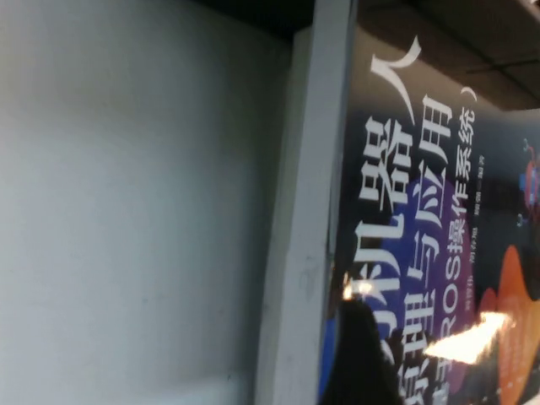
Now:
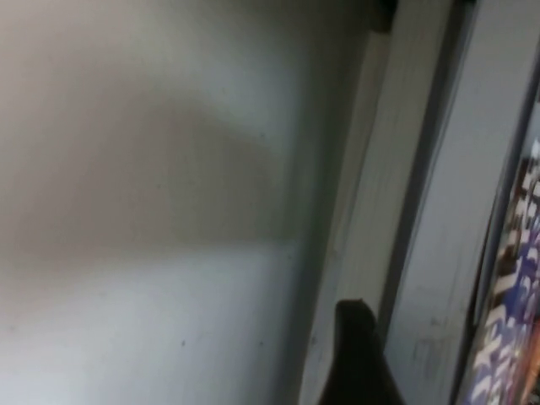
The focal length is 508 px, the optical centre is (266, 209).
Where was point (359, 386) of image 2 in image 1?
on the gripper
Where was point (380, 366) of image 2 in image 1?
on the gripper
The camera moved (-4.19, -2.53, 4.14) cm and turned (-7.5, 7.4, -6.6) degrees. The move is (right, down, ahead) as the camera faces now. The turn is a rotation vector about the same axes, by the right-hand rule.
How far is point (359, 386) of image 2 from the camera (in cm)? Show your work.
Same point in image 1: it moves with the camera, so can't triangulate
Estimated depth ~ 7.7 cm
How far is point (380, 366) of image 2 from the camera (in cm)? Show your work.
Same point in image 1: it moves with the camera, so can't triangulate
Estimated depth ~ 8.3 cm
